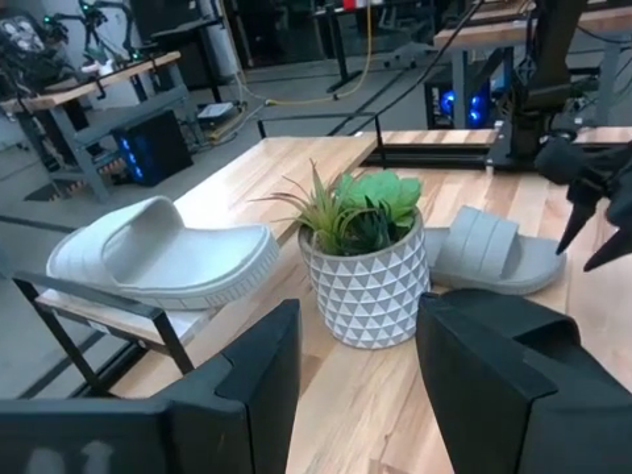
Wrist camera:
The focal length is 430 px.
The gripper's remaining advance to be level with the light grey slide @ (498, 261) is 34.9 centimetres.
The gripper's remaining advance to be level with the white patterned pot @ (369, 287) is 28.3 centimetres.
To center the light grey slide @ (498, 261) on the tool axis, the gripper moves 19.5 centimetres right and 13.0 centimetres down.
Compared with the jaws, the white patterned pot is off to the right.
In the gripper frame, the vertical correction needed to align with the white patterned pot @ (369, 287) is 13.1 centimetres down.
